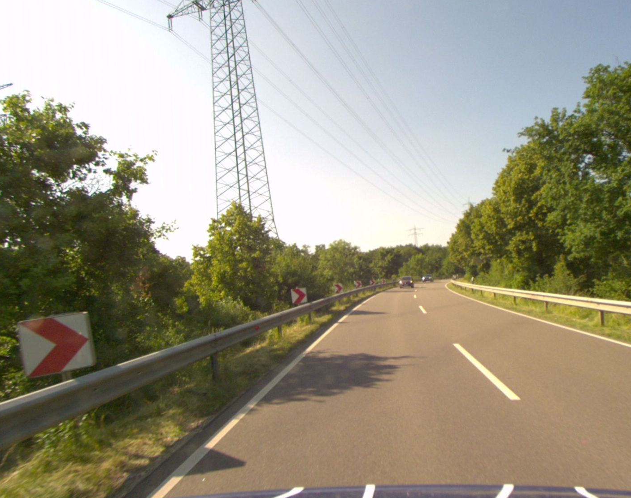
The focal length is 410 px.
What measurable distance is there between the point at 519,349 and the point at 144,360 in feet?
26.5

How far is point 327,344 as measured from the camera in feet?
33.2

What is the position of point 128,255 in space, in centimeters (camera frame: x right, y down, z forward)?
(-382, 17, 924)

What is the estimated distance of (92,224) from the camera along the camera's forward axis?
7850 millimetres

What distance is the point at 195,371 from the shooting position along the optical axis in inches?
224

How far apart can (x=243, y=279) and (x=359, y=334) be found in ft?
29.1

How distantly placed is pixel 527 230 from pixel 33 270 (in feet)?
76.0

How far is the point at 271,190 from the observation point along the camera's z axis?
55.7 meters

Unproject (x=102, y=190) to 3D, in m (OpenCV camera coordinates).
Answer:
(-4.35, -1.19, 9.41)

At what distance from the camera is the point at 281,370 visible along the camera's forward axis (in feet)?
24.4

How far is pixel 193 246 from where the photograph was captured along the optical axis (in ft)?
66.4

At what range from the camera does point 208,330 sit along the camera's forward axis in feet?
42.4

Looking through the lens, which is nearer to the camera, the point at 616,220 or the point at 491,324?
the point at 491,324

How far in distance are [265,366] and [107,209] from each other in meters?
4.05

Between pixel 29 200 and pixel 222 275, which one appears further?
pixel 222 275

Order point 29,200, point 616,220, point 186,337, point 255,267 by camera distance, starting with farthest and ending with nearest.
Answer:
1. point 255,267
2. point 616,220
3. point 186,337
4. point 29,200

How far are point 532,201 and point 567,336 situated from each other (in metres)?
15.3

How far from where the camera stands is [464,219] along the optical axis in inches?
1663

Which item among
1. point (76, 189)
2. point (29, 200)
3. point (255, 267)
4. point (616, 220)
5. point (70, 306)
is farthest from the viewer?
point (255, 267)

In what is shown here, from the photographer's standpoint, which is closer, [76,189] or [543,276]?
[76,189]

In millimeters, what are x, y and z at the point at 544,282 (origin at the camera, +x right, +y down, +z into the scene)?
(14657, 2121, 24206)

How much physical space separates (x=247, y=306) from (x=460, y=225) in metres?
30.5

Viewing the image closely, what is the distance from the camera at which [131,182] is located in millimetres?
9676
